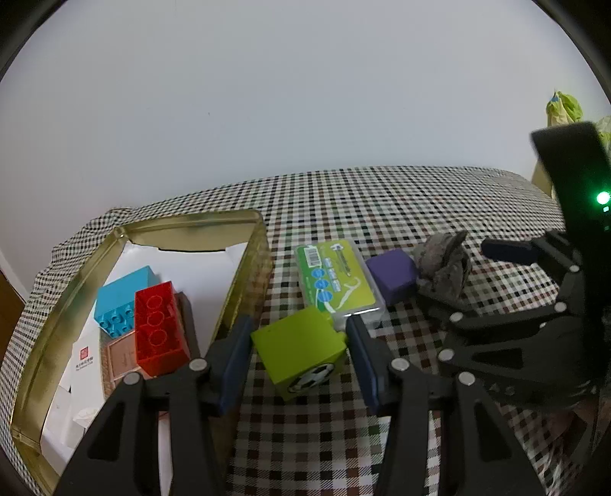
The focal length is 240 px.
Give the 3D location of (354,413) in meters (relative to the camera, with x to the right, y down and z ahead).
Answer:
(0.030, 0.088, 0.107)

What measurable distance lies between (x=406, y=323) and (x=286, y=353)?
9.5cm

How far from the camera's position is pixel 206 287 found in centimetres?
18.9

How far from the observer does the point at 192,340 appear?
0.150 meters

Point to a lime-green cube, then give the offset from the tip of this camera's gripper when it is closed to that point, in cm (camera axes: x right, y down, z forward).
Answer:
[300, 349], offset (0.0, 0.7, -3.3)

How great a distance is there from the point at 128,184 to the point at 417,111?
562mm

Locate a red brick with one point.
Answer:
(157, 328)

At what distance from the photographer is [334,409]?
0.111m

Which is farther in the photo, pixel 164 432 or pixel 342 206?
pixel 342 206

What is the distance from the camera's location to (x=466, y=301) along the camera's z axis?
0.150 metres

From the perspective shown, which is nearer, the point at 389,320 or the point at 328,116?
the point at 389,320

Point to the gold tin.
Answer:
(250, 275)

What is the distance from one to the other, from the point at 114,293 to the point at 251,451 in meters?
0.159

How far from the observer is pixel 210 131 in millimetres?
328

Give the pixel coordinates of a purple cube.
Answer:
(393, 271)

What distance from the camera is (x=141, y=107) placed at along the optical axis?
0.278 metres

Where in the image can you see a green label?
(338, 281)

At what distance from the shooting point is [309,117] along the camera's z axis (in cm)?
31.5

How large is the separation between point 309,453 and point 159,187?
47.1 centimetres

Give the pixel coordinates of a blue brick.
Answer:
(122, 294)

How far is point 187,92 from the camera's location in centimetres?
27.4

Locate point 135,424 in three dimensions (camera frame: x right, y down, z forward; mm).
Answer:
(-47, 48, 41)

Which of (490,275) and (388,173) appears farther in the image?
(388,173)
